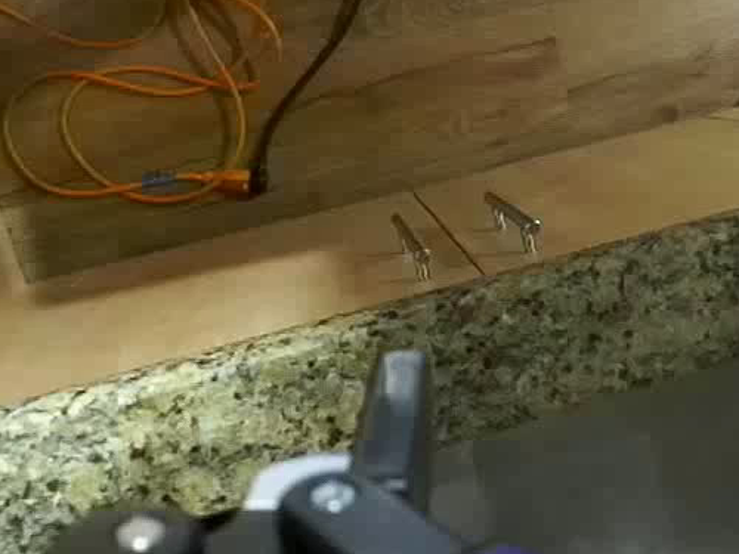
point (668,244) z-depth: 67.9 centimetres.
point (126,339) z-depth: 79.8 centimetres.
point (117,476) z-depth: 67.5 centimetres.
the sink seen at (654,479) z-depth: 87.7 centimetres.
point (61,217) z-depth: 147.8 centimetres.
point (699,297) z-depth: 68.3 centimetres.
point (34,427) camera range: 66.5 centimetres.
